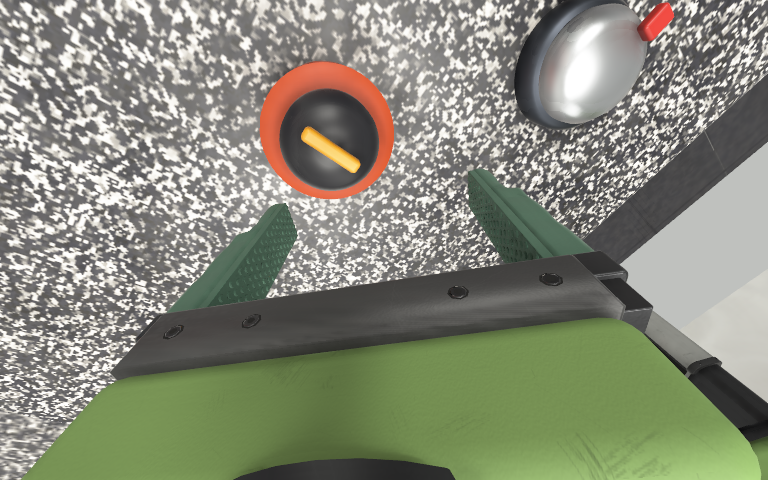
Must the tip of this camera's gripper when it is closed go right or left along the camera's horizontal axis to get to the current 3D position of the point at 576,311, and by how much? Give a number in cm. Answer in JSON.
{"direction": "right", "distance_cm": 4.1}

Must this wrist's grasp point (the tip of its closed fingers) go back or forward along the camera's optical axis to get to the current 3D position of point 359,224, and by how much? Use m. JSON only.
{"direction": "forward", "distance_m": 0.156}

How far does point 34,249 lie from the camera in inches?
11.29

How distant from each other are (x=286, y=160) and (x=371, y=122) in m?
0.067

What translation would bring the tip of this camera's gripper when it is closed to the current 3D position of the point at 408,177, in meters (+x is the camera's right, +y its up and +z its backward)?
(0.030, 0.046, -0.137)

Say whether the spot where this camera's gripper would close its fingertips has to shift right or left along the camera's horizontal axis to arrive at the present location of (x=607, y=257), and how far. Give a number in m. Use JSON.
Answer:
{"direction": "right", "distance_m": 0.066}

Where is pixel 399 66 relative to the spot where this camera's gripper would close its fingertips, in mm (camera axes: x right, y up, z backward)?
(17, 132, -80)

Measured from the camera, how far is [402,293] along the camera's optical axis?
2.83 inches

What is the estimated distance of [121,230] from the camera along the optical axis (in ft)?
0.961

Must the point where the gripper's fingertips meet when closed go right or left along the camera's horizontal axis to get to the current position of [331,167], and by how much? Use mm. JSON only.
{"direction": "left", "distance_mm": 34}

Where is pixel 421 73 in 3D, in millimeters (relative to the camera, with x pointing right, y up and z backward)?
(34, 151, -271)

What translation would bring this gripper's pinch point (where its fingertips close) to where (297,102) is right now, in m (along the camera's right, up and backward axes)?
(-0.054, 0.070, -0.015)

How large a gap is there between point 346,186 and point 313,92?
68 millimetres

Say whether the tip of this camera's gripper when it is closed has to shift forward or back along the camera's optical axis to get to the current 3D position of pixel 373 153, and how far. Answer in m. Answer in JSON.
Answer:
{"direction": "forward", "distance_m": 0.037}

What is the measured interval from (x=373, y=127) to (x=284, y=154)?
0.219 ft

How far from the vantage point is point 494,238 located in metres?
0.139

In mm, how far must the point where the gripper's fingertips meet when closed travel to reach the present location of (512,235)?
90

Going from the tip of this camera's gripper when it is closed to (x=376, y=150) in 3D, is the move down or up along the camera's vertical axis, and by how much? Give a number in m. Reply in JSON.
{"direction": "up", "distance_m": 0.046}

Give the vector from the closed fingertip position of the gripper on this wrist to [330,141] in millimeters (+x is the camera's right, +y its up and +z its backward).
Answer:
(-33, 45, -17)

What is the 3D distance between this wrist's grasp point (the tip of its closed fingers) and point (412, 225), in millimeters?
174
